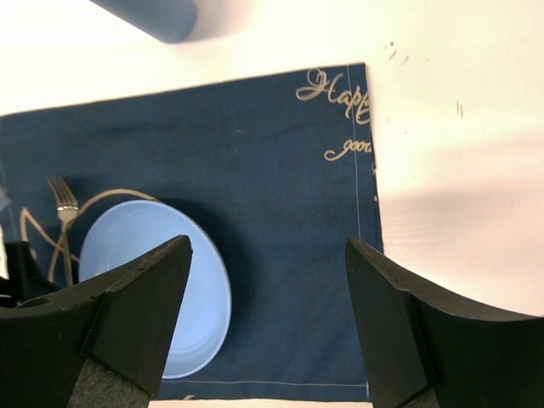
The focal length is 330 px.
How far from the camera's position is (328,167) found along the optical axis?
357mm

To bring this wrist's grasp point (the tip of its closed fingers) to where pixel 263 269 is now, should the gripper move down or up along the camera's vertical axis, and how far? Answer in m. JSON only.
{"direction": "down", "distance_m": 0.057}

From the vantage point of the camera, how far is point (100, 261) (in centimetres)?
39.1

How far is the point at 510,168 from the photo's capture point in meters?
0.333

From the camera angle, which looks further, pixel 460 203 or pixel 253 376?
pixel 253 376

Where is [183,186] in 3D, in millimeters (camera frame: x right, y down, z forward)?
(-110, -17, 381)

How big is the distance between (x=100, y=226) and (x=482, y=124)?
42.5cm

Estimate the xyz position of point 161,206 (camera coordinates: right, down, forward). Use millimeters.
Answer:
(-132, 6, 373)

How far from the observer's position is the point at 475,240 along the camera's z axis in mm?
342

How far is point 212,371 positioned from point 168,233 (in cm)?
17.2

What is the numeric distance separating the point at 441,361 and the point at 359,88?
0.323 meters

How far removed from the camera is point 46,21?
0.399 meters

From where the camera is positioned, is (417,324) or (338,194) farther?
(338,194)

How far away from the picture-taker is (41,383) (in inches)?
2.42

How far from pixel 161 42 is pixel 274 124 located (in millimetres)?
164

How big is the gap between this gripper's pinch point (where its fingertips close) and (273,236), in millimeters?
223

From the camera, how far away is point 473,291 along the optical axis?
0.346 m

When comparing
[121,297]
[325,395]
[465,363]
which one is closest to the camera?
[465,363]

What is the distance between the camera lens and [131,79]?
1.266ft

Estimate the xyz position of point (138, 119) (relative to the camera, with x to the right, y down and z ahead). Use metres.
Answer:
(-0.163, -0.095, 0.385)

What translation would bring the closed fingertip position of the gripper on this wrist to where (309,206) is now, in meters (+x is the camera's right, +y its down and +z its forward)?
(0.039, -0.014, 0.213)

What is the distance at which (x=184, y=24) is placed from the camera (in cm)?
34.9

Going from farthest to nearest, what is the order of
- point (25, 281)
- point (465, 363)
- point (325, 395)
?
point (325, 395) → point (25, 281) → point (465, 363)

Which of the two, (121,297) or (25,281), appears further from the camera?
(25,281)

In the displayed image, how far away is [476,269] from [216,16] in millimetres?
390

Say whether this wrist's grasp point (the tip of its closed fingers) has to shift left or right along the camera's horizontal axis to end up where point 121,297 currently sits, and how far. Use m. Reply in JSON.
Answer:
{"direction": "left", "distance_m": 0.035}

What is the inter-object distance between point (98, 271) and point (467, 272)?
41.4cm
